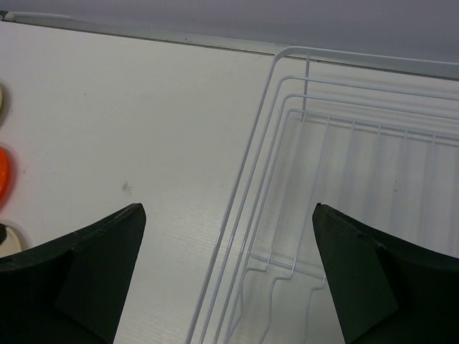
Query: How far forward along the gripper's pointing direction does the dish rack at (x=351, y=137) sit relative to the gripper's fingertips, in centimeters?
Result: Around 18.7cm.
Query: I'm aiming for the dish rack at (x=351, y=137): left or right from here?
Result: Right.
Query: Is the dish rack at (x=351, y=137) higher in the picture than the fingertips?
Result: Yes.
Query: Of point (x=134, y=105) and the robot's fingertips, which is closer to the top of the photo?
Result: Point (x=134, y=105).
